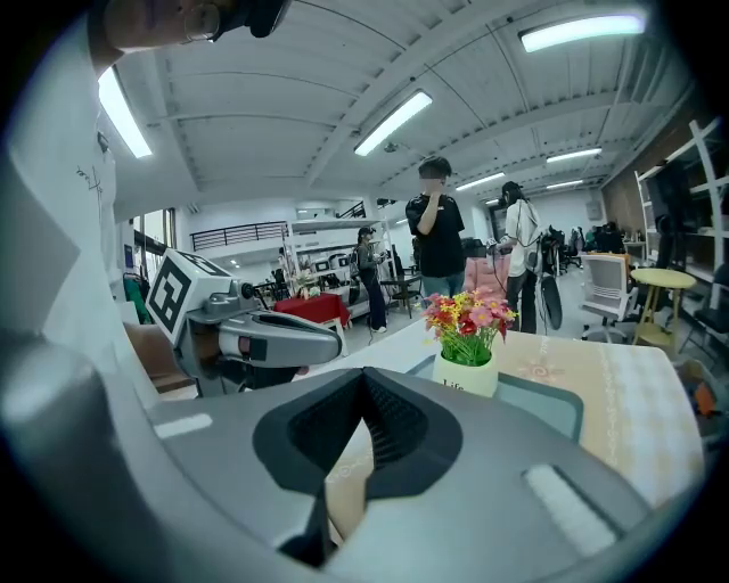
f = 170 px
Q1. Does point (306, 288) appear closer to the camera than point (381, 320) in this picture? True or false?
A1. true

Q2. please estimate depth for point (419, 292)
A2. The estimated depth of point (419, 292) from the camera is 3.07 metres.

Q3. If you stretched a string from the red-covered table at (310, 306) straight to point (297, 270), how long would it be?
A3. The distance from the red-covered table at (310, 306) to point (297, 270) is 0.88 metres.

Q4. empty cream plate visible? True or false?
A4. false

